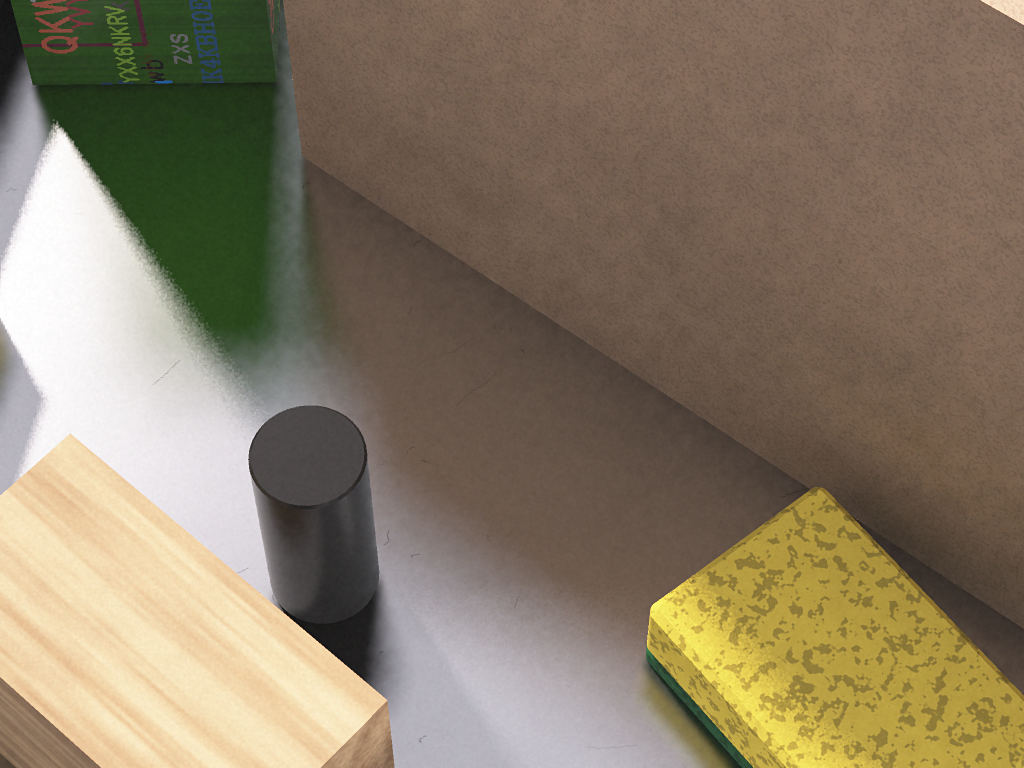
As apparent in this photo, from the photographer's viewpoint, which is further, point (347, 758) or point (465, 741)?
point (465, 741)

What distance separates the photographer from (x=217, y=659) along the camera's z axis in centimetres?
60.0

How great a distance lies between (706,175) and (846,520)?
0.337 ft

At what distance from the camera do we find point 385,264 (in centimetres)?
74.4

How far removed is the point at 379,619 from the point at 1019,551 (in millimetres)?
166

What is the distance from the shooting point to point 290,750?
0.588m

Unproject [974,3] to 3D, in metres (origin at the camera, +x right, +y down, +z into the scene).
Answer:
(0.091, -0.075, 0.515)

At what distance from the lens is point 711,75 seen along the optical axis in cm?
59.4

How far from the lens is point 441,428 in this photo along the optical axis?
718 mm

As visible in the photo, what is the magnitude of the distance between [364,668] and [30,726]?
0.331ft

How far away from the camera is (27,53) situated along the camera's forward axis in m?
0.762

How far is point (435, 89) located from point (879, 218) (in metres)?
0.143

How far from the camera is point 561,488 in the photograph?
27.88 inches

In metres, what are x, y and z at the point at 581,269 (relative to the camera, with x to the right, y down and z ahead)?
(0.019, -0.031, 0.702)

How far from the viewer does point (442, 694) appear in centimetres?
67.8

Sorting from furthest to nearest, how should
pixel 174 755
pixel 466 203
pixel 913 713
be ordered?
1. pixel 466 203
2. pixel 913 713
3. pixel 174 755

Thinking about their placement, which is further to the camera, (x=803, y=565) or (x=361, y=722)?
(x=803, y=565)
